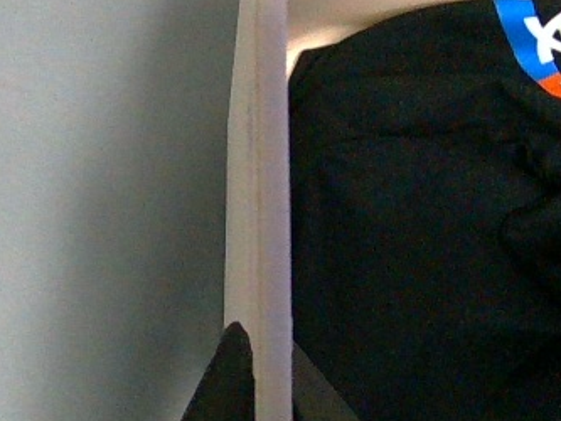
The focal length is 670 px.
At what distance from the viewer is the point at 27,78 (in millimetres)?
313

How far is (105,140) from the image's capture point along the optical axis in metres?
0.313

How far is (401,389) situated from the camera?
23.7 centimetres

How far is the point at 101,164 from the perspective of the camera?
31.0cm

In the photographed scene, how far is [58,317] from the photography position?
29.2cm

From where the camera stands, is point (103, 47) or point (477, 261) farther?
point (103, 47)

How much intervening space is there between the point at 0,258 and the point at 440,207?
0.626ft

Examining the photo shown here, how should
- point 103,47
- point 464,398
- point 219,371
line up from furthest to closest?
point 103,47 > point 464,398 > point 219,371

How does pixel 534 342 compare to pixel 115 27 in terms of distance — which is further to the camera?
pixel 115 27

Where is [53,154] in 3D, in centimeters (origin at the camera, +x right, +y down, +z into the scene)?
(-10.8, -2.7, 30.8)

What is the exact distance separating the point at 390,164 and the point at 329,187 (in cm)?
2.3

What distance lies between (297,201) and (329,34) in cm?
7.1

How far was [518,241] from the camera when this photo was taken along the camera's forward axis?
0.246 metres

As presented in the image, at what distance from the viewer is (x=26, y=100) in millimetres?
311

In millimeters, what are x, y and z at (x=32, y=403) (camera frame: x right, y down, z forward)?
(-108, 85, 281)

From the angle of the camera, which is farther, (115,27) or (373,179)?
(115,27)

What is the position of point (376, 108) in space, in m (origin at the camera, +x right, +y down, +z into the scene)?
(0.033, -0.036, 0.248)

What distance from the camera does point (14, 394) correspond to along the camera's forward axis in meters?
0.281

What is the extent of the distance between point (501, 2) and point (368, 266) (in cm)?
11.0

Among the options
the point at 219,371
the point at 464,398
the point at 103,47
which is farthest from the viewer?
the point at 103,47

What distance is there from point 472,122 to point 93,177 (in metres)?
0.166

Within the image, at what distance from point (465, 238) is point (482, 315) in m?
0.027

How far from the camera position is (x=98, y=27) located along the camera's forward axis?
32.3 cm
